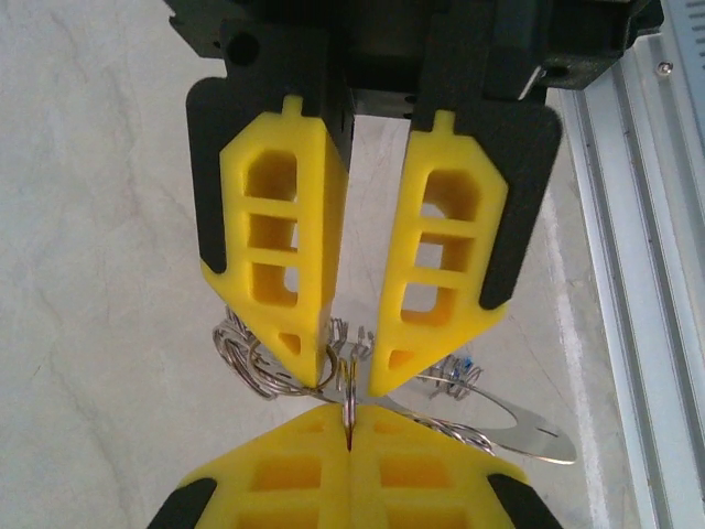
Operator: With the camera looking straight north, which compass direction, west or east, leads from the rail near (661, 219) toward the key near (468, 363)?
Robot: west
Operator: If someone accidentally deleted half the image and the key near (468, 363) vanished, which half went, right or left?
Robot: right
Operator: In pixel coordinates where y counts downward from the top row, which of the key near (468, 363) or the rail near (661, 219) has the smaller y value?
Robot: the rail
